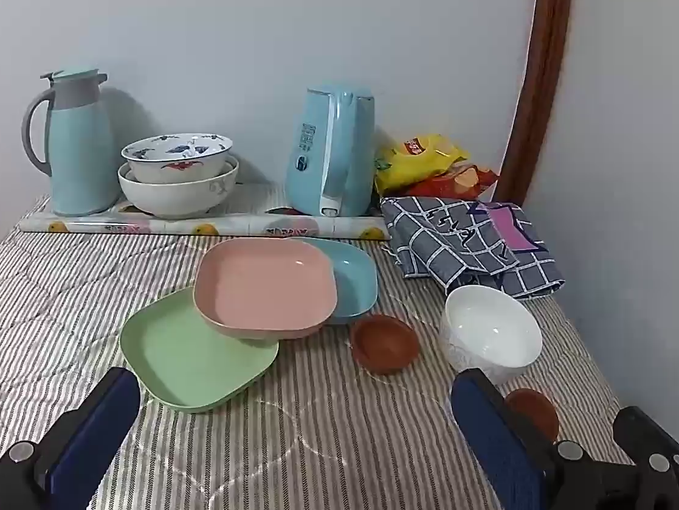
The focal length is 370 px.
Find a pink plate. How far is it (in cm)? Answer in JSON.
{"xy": [265, 289], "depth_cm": 40.4}
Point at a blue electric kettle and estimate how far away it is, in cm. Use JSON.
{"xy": [334, 152], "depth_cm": 47.5}
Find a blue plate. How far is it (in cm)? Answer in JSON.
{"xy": [355, 277], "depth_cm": 47.7}
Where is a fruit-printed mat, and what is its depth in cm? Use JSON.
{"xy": [206, 225], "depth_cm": 52.5}
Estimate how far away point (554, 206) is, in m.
0.621
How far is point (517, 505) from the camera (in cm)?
6.1
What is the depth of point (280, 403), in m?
0.331
